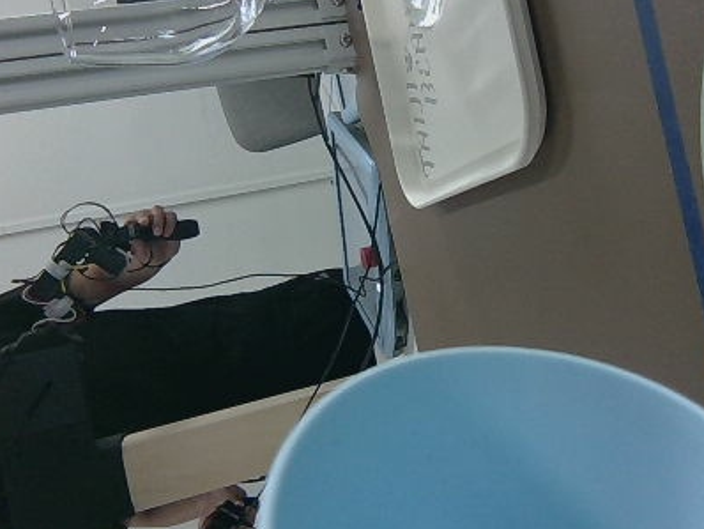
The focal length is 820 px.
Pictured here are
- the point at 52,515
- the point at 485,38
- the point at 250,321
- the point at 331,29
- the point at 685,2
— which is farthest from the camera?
the point at 250,321

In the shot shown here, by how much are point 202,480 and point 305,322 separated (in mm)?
473

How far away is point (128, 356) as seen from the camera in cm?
158.3

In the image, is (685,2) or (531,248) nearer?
(685,2)

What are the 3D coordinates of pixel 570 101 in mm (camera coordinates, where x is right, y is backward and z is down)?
(90, -331, -67)

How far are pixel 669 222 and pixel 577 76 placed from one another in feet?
0.25

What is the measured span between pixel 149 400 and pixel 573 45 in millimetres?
1330

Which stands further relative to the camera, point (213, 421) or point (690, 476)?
point (213, 421)

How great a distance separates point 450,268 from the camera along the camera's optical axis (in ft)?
1.76

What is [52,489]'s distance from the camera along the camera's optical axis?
3.847 ft

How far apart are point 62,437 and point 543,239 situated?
37.73 inches

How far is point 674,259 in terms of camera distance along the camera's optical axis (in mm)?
283

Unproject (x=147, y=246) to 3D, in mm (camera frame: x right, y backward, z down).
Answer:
(-337, -1411, -31)

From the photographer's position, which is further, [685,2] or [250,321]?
[250,321]

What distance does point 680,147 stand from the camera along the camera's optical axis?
265mm

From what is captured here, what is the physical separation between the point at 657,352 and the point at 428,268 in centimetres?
28.0

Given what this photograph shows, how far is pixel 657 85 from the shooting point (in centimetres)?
27.1

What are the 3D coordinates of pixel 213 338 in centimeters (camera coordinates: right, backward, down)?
(-26.2, -161.6, 14.0)

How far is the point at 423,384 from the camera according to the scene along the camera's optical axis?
0.17 m

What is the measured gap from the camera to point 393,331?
1.09 m

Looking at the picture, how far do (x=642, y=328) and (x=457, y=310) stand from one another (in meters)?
0.23

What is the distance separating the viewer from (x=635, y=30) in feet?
0.90

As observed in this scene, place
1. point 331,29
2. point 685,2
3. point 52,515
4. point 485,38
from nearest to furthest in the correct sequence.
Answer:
point 685,2 → point 485,38 → point 331,29 → point 52,515
